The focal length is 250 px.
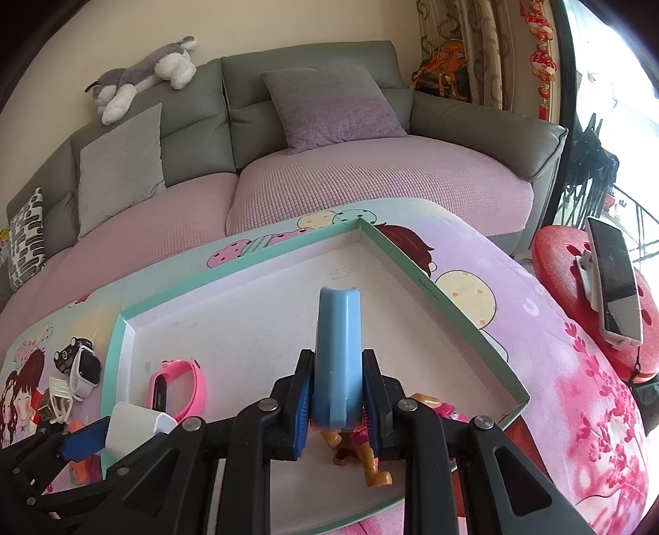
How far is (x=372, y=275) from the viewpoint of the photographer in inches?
9.42

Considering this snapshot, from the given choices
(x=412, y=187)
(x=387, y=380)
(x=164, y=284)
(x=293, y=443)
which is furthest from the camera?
(x=412, y=187)

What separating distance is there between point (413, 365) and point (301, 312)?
4.08 inches

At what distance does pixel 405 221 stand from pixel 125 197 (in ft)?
2.743

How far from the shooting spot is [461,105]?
0.691 m

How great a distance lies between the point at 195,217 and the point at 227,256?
24.0cm

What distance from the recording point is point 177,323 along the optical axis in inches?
8.79

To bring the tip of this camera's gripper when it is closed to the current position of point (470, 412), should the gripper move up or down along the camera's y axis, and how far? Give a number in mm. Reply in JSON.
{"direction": "down", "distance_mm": 45}

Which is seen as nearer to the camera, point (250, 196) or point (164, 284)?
point (164, 284)

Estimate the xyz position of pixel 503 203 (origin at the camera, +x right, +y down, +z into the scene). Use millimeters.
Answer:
(427, -219, 510)

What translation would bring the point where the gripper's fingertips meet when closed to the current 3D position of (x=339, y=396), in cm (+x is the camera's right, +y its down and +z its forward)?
(0.1, 0.3, -4.0)

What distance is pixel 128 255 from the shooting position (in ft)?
1.244

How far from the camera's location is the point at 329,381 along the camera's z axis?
0.092 m

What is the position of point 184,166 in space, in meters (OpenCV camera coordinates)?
(-0.524, -0.434, 0.698)

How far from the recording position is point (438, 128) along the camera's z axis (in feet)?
2.444

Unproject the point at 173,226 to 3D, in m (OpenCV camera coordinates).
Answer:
(-0.328, -0.131, 0.432)

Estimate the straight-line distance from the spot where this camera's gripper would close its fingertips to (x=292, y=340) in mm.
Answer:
76

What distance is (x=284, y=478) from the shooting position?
4.85 inches

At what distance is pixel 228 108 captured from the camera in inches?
28.90

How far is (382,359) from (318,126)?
28.52 inches

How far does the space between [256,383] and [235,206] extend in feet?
1.412

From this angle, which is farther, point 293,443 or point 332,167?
point 332,167

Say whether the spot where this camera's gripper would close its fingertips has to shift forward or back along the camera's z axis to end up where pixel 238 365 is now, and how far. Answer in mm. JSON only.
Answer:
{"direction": "forward", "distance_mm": 56}

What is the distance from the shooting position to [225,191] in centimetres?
60.9

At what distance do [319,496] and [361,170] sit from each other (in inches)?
20.69

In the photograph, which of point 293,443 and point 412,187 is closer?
point 293,443

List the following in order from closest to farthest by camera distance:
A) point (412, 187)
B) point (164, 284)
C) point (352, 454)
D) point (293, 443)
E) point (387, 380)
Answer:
point (293, 443)
point (387, 380)
point (352, 454)
point (164, 284)
point (412, 187)
